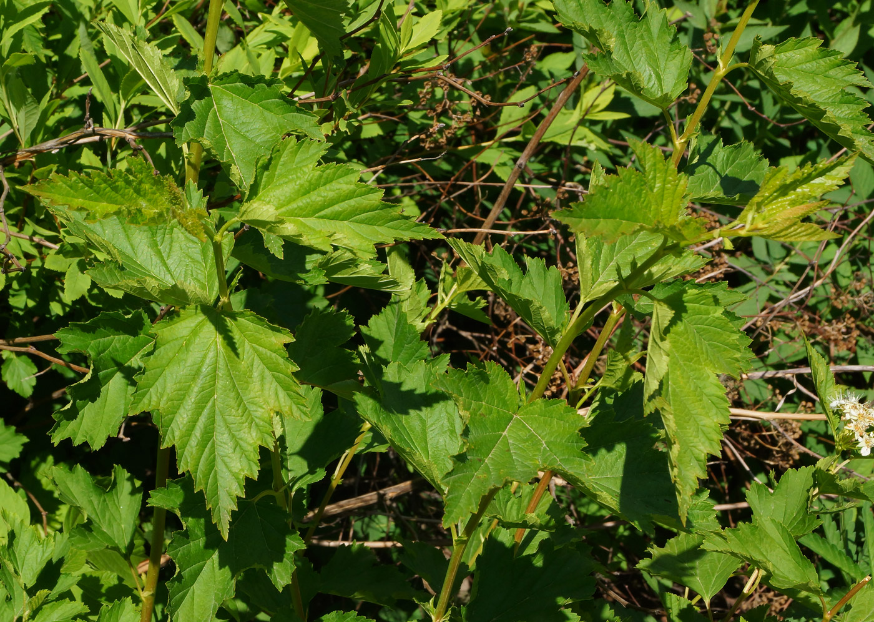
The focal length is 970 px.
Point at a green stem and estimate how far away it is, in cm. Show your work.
Pixel: (587, 318)
Edge pixels: (528, 399), (666, 238)
Size in the image = √((666 − 528)² + (399 − 238)²) = 212 px
True size ≈ 8.4 cm
Distance from the camera = focal length × true size / size in the image = 970 × 8.4 / 212 = 38.4 cm
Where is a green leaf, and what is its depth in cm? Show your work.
Pixel: (692, 373)
Edge pixels: (683, 519), (695, 284)
Size in the image = √((695 − 683)² + (519 − 284)²) = 235 px
True size ≈ 8.6 cm
Distance from the camera = focal length × true size / size in the image = 970 × 8.6 / 235 = 35.5 cm
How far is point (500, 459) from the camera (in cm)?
36.4
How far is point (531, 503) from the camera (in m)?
0.484
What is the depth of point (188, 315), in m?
0.388
